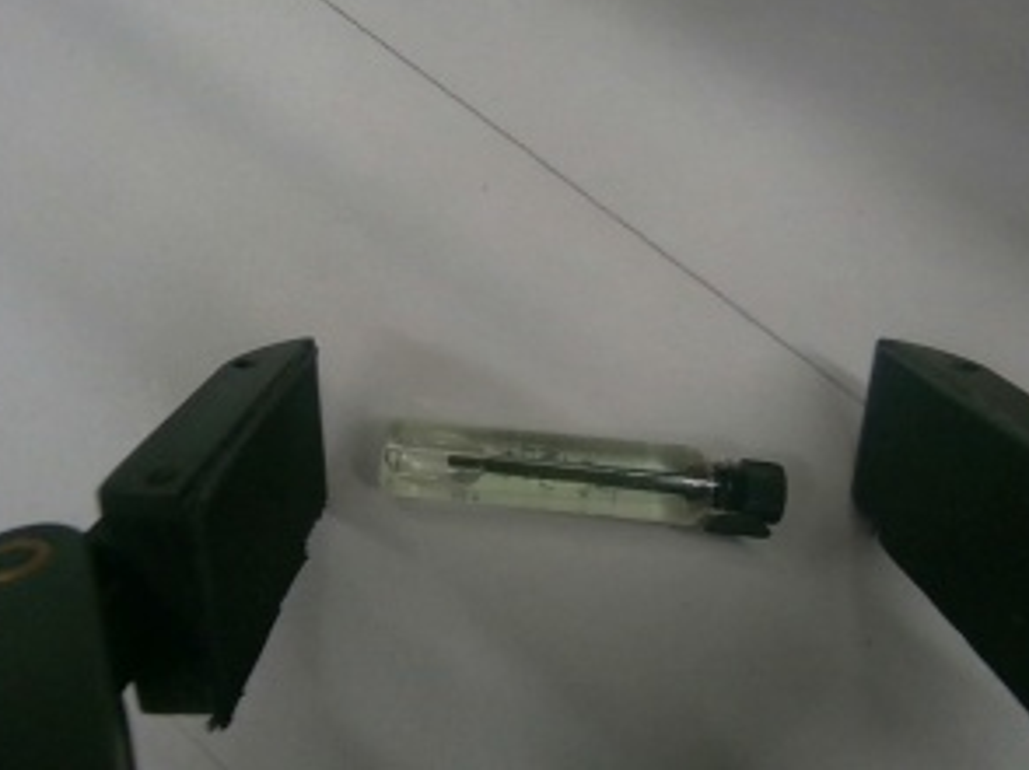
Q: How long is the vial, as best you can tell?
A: 5.3 centimetres.
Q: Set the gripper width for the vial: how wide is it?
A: The vial: about 1.0 centimetres.
